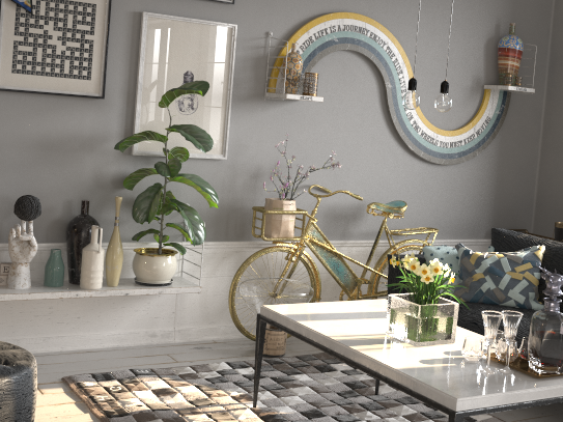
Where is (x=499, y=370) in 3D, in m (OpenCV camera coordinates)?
(0.83, 0.61, 3.46)

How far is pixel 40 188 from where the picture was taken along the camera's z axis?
5051 millimetres

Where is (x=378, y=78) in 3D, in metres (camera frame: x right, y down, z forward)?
(0.64, -0.88, 5.98)

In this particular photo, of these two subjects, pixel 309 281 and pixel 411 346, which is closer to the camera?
pixel 411 346

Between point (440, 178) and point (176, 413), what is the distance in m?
2.85

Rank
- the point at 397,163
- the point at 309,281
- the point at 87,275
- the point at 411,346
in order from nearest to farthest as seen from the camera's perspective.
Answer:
1. the point at 411,346
2. the point at 87,275
3. the point at 309,281
4. the point at 397,163

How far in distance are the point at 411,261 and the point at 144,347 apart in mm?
2167

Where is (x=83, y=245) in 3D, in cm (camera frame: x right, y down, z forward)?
(-104, 18, 501)

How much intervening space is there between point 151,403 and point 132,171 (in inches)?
57.6

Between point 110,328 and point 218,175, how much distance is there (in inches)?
41.8

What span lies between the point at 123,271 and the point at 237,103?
1181mm

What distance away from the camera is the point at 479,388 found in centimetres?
322

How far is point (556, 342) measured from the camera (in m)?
3.41

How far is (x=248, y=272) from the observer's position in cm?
550

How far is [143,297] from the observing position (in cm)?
542

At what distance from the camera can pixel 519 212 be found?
6752 millimetres

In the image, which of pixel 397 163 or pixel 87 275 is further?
pixel 397 163

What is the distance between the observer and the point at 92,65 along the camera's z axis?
16.6ft

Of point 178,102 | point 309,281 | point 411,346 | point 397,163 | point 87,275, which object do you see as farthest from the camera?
point 397,163

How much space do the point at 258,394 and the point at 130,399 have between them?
62 cm

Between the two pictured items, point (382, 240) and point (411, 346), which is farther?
point (382, 240)

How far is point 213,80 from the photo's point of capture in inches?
213

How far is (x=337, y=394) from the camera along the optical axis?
4682mm
